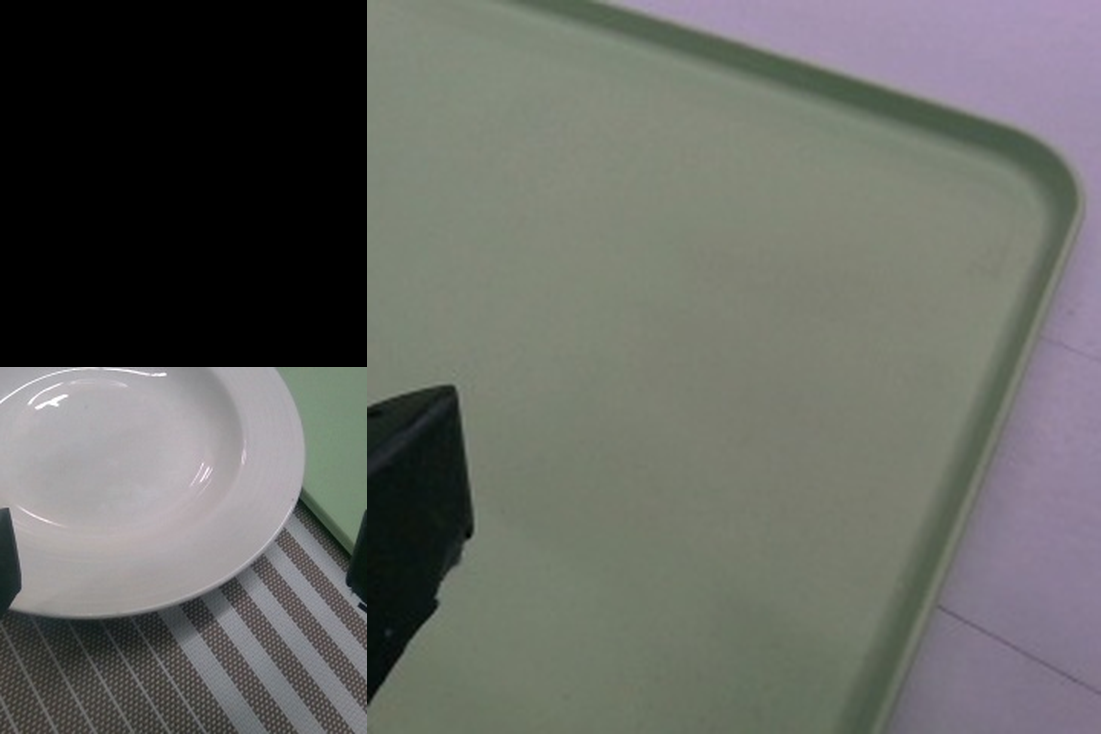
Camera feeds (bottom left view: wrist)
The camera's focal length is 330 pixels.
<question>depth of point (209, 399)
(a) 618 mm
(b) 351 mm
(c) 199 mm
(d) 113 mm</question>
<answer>c</answer>
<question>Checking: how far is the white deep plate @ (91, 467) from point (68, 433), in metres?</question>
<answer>0.026 m</answer>
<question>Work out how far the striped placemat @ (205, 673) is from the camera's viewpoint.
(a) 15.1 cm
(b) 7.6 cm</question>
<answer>a</answer>
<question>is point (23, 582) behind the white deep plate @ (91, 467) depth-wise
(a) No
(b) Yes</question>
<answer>a</answer>
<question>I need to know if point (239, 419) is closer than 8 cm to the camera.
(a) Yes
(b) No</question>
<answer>b</answer>
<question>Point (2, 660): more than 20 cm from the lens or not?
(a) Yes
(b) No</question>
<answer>b</answer>
